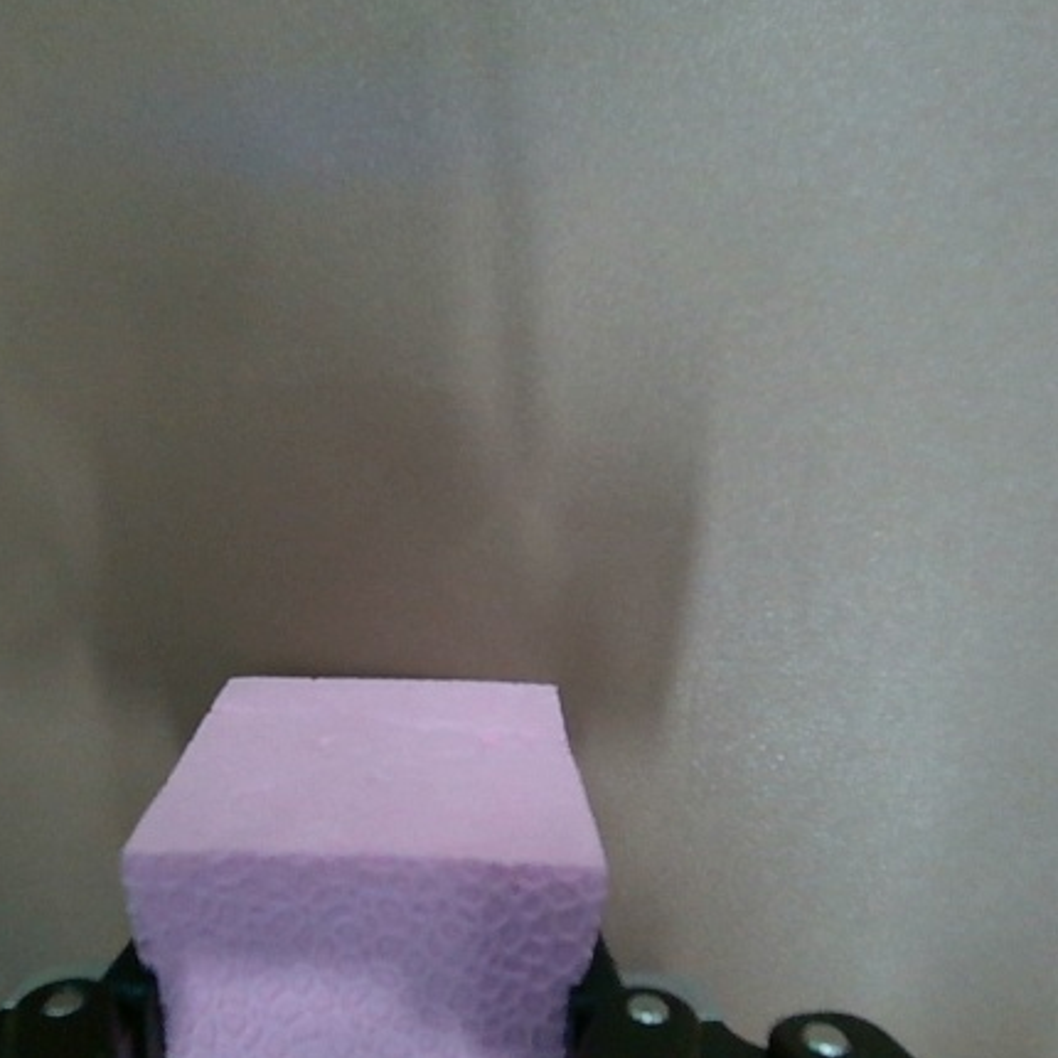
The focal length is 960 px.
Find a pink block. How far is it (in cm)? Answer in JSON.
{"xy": [365, 869], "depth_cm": 11.5}
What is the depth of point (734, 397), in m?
0.155
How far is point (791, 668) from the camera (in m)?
0.166
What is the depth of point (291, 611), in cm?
17.4
